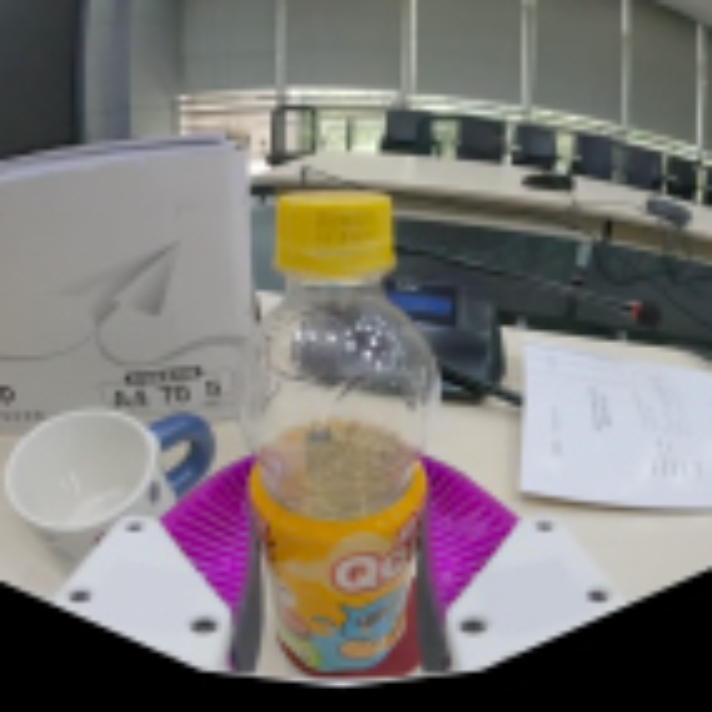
Measured from the camera, pixel x=218, y=398 is 33.9 cm away.
Measured from the camera, pixel x=92, y=178 is 21.6 cm away.
Measured from the camera, pixel x=513, y=458 is 32.9 cm away.
Measured from the camera, pixel x=188, y=398 is 32.9 cm away.
